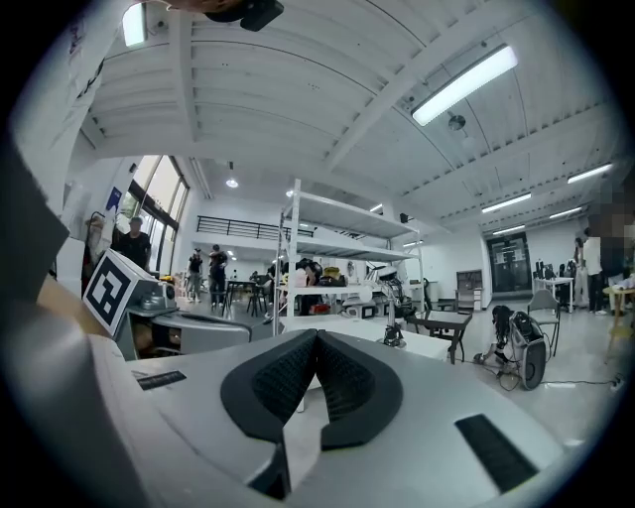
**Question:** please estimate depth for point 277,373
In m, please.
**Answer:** 0.06 m.

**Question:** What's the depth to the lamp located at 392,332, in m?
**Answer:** 0.57 m.

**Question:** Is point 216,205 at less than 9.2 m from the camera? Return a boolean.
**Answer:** True

